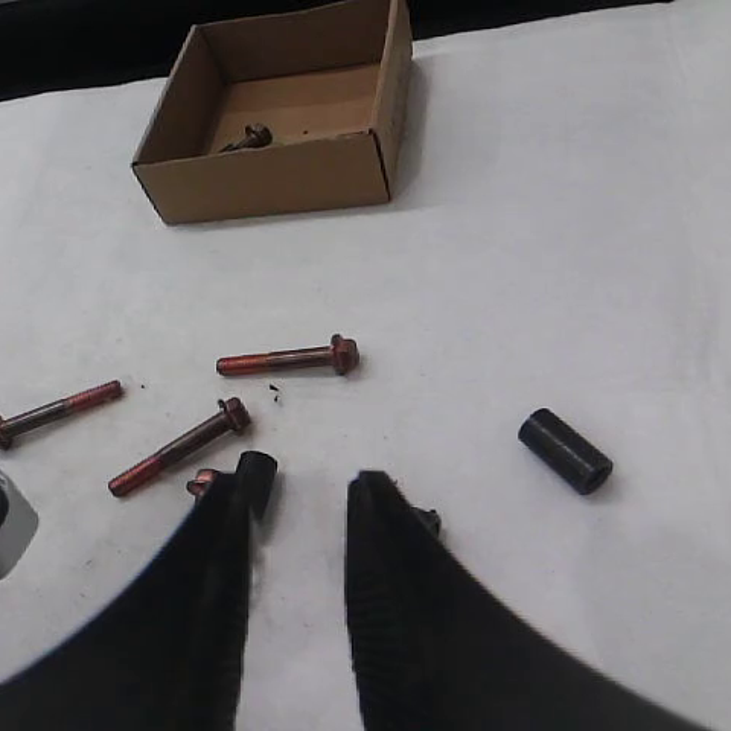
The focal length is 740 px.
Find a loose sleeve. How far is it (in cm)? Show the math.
Pixel: (564, 451)
Endpoints: (550, 467), (580, 434)
Span in pixels = √((580 - 550)² + (467 - 434)²) = 45 px
Actual span ≈ 1.8 cm
Distance from the camera = focal length · actual span / span in pixels = 740 · 1.8 / 45 = 29.6 cm
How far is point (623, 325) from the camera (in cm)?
34.3
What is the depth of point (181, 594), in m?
0.081
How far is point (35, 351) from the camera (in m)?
0.433
